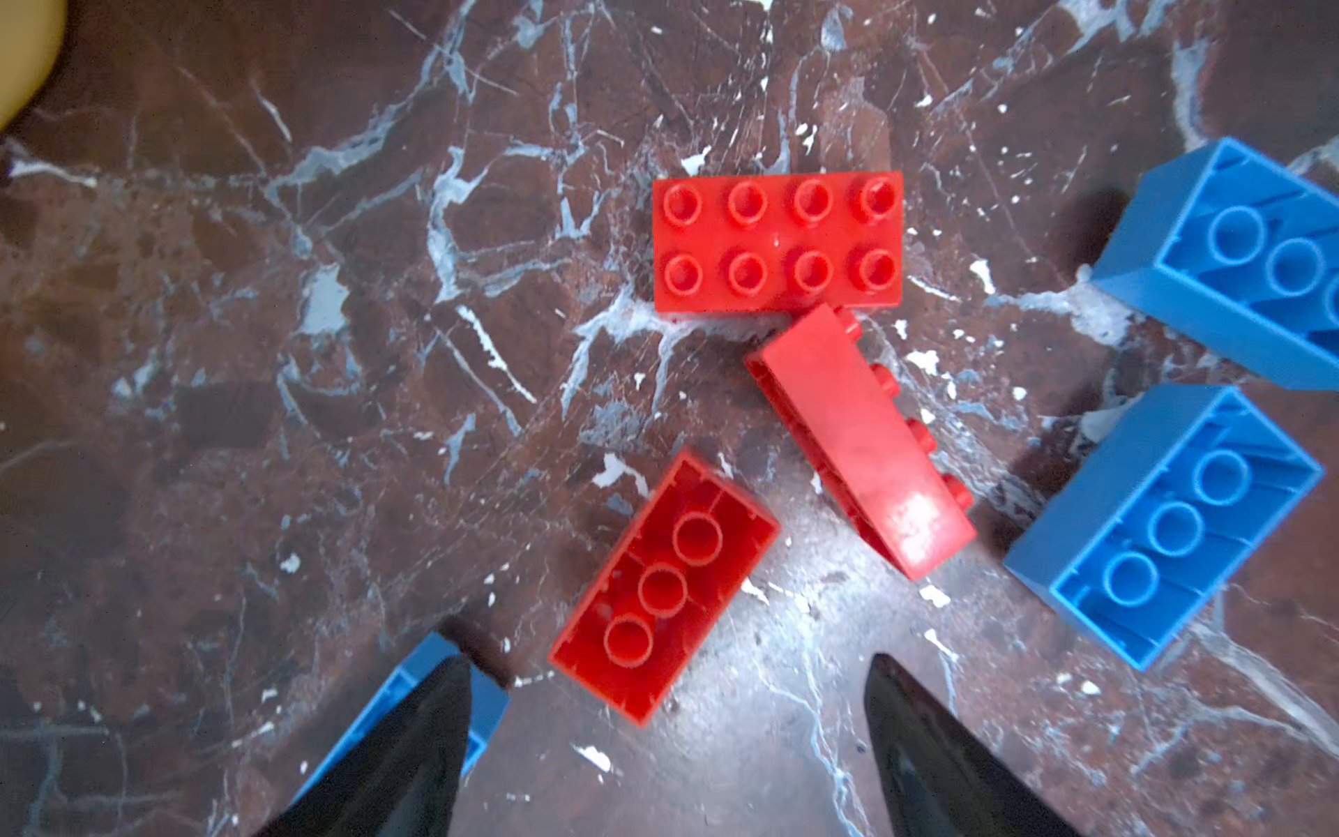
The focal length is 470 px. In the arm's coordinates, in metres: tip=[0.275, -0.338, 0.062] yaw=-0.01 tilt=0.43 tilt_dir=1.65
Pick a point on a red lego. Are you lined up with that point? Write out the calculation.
Red lego: pixel (694, 542)
Going straight down, the gripper lands at: (667, 614)
Gap right in the image ≈ 0.007 m
Gap up in the image ≈ 0.017 m
Image right, in the arm's axes = (cos(yaw), sin(yaw)) = (cos(-0.01), sin(-0.01)) = (1.000, -0.010)
Image up, in the arm's axes = (-sin(yaw), cos(yaw)) = (0.010, 1.000)
Move = gap right · image right + gap up · image up = 0.007 · (1.000, -0.010) + 0.017 · (0.010, 1.000) = (0.007, 0.017) m
New position = tip + move = (0.275, -0.338) + (0.007, 0.017) = (0.282, -0.321) m
Distance to move = √(0.007² + 0.017²) = 0.018 m
Lined up (within 0.02 m)? 0.018 < 0.02, so yes
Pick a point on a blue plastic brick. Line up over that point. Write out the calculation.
Blue plastic brick: pixel (1192, 480)
Going straight down, the gripper lands at: (667, 614)
Gap right in the image ≈ 0.133 m
Gap up in the image ≈ 0.033 m
Image right, in the arm's axes = (cos(yaw), sin(yaw)) = (cos(-0.01), sin(-0.01)) = (1.000, -0.010)
Image up, in the arm's axes = (-sin(yaw), cos(yaw)) = (0.010, 1.000)
Move = gap right · image right + gap up · image up = 0.133 · (1.000, -0.010) + 0.033 · (0.010, 1.000) = (0.133, 0.032) m
New position = tip + move = (0.275, -0.338) + (0.133, 0.032) = (0.408, -0.306) m
Distance to move = √(0.133² + 0.032²) = 0.137 m
Already lined up (within 0.02 m)? 0.137 ≥ 0.02, so no
